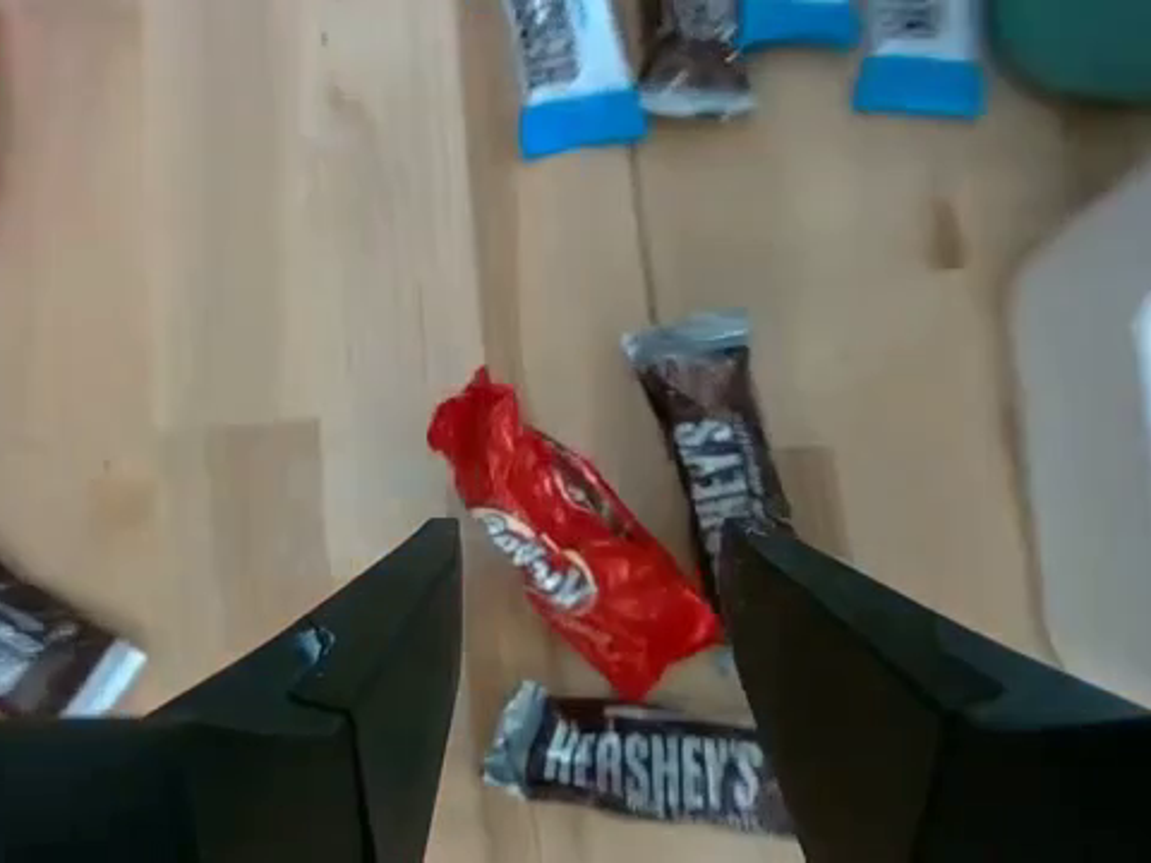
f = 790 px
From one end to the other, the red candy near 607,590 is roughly 8 cm.
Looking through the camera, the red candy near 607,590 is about 18 cm away.
